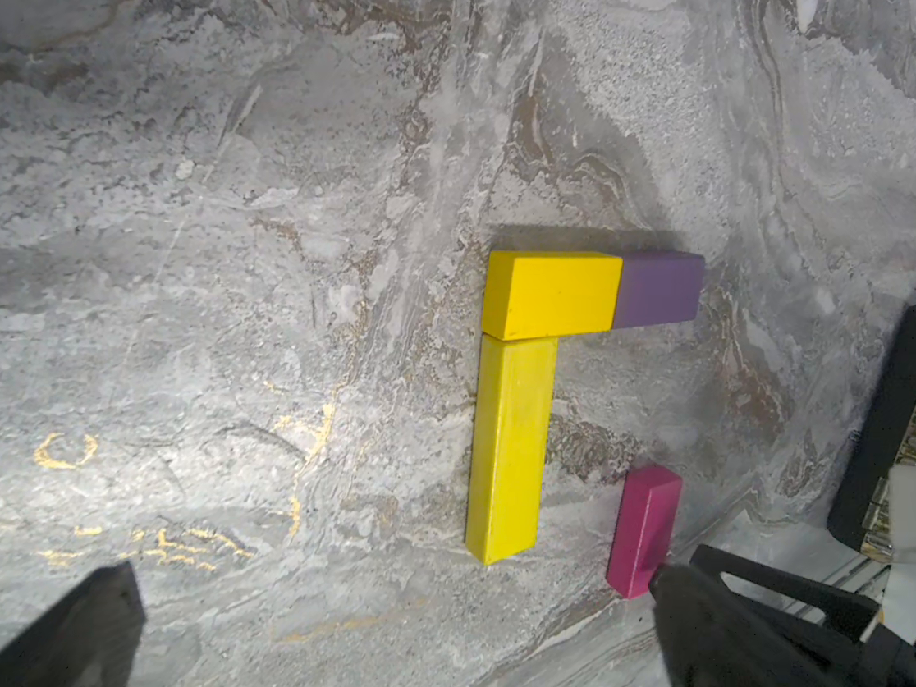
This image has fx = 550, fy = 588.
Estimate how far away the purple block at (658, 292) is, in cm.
23.2
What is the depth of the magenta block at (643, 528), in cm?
27.5
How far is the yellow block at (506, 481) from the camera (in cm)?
22.0
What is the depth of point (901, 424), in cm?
41.8
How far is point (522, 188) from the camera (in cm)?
21.2
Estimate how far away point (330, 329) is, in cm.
18.2
